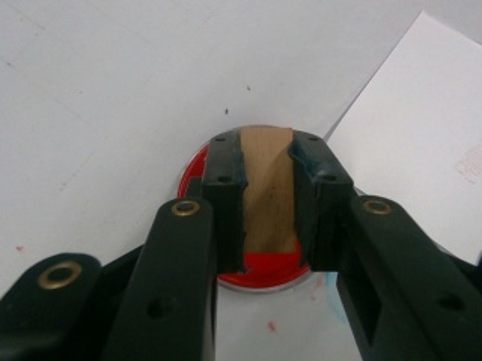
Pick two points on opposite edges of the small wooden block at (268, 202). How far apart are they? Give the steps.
Physical span: about 3.9 cm
Edges: (266, 126), (270, 251)
Span in the image = sqrt((270 - 266)^2 + (251 - 126)^2) = 125 px
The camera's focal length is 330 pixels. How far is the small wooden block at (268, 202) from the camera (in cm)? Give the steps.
Depth = focal length * physical span / span in the image = 330 * 3.9 / 125 = 10.3 cm
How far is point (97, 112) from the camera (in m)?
0.185
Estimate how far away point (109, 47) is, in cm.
19.4
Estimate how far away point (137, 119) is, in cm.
18.2
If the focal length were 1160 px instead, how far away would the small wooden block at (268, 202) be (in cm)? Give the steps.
Depth = focal length * physical span / span in the image = 1160 * 3.9 / 125 = 36.2 cm
